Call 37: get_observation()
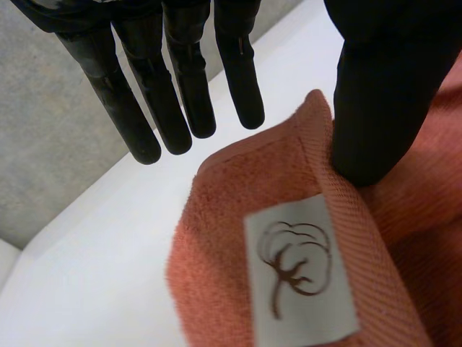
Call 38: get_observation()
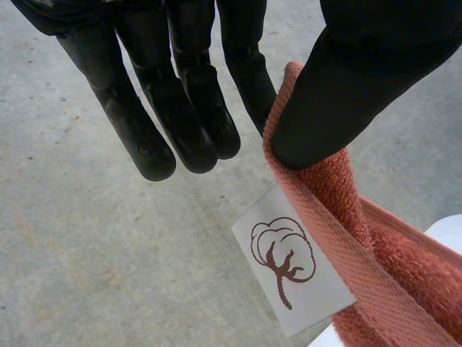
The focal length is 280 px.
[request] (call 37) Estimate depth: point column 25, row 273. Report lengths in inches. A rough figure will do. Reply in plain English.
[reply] The scene depth at point column 25, row 273 is 17 in.
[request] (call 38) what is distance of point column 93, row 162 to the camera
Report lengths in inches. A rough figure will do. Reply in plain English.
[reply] The estimated depth of point column 93, row 162 from the camera is 27 in.
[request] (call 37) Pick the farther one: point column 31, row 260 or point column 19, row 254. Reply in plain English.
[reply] Comparing point column 19, row 254 and point column 31, row 260, the more distant object is point column 19, row 254.
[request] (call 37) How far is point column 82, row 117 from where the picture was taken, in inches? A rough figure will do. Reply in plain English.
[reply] The camera is separated from point column 82, row 117 by 21 in.
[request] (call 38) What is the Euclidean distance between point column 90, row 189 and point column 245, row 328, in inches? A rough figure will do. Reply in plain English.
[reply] The segment joining point column 90, row 189 and point column 245, row 328 has a length of 20 in.
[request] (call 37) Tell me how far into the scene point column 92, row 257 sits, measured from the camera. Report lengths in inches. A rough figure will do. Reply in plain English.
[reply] The scene depth at point column 92, row 257 is 12 in.
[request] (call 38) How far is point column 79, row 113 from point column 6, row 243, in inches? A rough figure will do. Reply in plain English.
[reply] A string stretched from point column 79, row 113 to point column 6, row 243 would measure 13 in.
